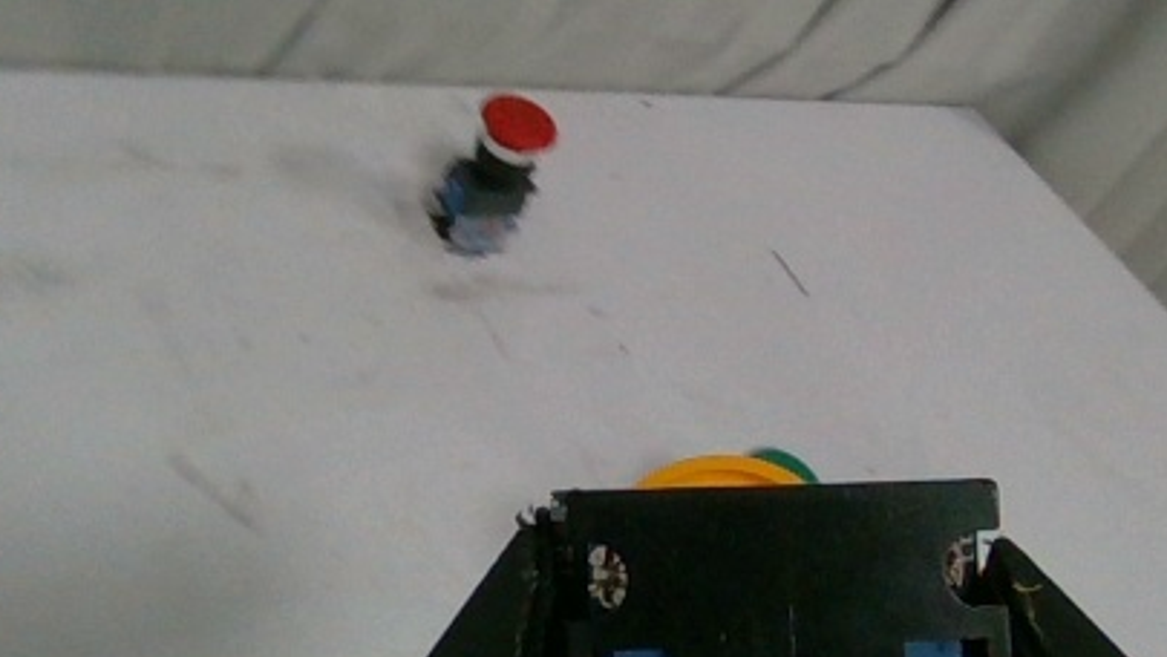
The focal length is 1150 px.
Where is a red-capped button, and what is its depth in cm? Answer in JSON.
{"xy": [517, 122], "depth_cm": 53.2}
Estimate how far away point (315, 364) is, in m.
0.474
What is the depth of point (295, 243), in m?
0.517
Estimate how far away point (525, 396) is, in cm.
51.8
